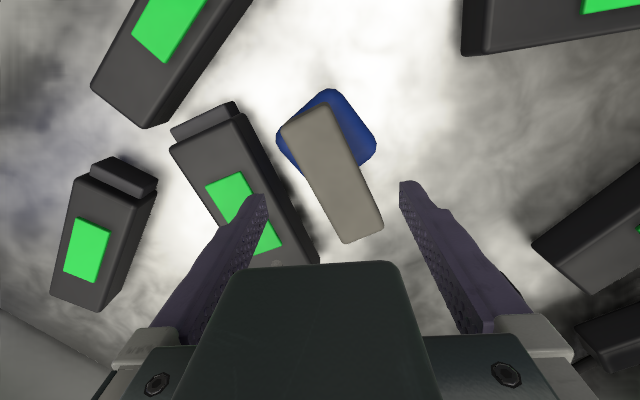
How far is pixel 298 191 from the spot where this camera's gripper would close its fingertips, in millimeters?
184

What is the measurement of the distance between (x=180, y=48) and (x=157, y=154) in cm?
14.3

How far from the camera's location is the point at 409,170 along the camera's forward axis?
0.333 metres

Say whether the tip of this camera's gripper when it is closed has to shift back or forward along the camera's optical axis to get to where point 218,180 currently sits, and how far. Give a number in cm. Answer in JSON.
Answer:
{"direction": "forward", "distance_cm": 11.7}

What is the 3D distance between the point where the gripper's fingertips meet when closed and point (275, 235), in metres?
0.160

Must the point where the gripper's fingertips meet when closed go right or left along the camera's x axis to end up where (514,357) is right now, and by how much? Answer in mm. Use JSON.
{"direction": "right", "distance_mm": 30}

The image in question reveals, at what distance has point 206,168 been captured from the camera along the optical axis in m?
0.286

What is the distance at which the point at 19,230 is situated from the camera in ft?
1.264

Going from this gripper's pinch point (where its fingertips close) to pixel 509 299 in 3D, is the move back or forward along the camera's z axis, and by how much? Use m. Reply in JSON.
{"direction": "back", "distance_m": 0.092}

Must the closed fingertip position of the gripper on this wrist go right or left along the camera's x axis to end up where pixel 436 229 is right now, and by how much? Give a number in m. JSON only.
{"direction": "right", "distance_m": 0.041}

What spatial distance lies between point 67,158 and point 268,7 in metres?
0.302

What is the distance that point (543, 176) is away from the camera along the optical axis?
0.333 metres

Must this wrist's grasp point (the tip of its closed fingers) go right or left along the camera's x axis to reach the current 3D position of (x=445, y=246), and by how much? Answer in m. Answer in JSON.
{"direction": "right", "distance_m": 0.040}

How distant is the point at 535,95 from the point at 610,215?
16.4 centimetres

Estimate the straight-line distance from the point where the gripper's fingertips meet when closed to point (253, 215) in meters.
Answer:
0.049

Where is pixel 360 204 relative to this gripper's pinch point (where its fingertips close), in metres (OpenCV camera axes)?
(0.033, 0.005, 0.103)

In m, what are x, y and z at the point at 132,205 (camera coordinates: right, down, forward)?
(-0.211, 0.006, 0.309)

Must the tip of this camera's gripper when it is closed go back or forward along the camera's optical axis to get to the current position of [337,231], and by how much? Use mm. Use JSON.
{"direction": "forward", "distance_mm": 118}

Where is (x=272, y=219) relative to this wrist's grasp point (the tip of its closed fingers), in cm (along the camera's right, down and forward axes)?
(-6.1, 2.2, 14.1)

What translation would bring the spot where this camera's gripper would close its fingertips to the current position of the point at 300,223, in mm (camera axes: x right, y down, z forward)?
(-32, 31, 186)
